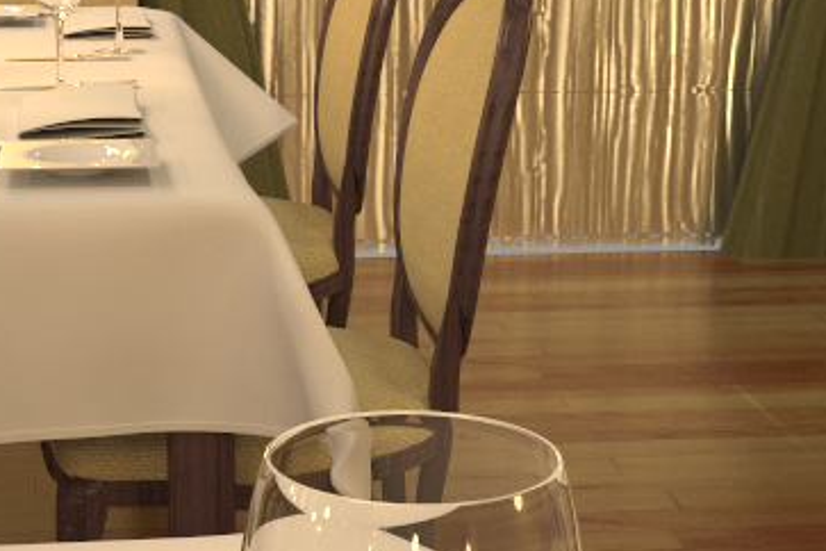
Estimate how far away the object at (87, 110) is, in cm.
237.6
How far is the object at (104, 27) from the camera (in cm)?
329.1
